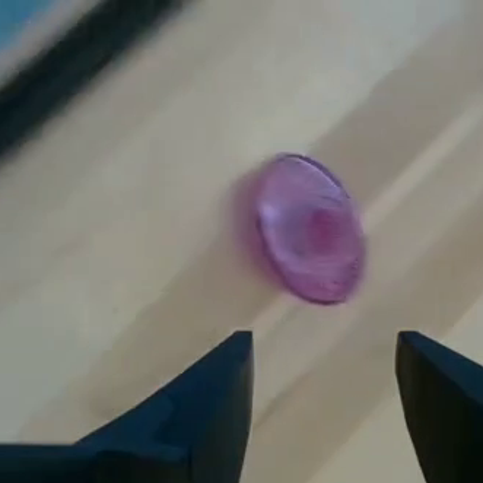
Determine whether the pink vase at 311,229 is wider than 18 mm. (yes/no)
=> Yes
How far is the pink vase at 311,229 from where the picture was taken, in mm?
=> 186
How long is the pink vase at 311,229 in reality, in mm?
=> 64
